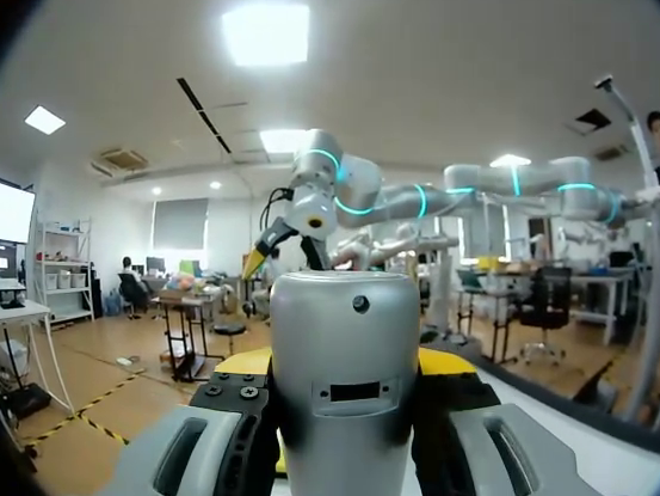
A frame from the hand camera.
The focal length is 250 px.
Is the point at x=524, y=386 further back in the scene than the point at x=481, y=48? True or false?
False
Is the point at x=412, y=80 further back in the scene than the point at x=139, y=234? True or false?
False
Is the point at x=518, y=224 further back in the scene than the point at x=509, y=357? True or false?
True
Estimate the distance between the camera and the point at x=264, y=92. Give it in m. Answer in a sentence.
It's roughly 2.07 metres from the lens.
